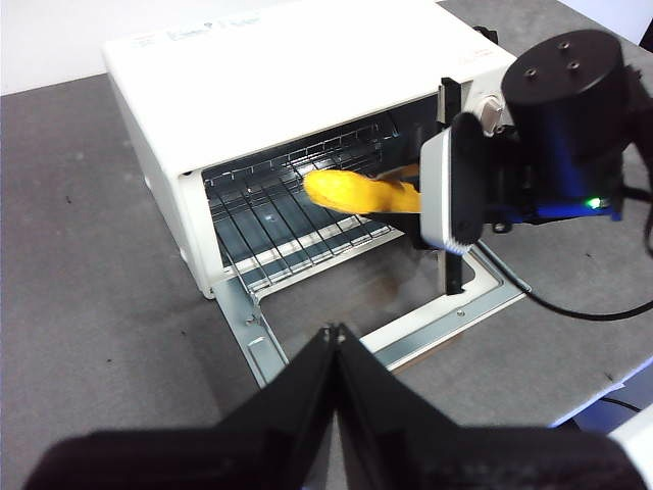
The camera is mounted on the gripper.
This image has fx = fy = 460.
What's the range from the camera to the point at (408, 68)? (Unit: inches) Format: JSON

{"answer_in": 16.9}

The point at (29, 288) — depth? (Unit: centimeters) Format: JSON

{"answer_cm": 50.2}

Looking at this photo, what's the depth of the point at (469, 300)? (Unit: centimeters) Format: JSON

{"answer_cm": 46.8}

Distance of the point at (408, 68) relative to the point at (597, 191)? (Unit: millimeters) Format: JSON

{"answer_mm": 218}

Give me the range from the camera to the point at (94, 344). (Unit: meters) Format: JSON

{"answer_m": 0.466}

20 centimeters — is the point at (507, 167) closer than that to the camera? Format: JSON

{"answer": false}

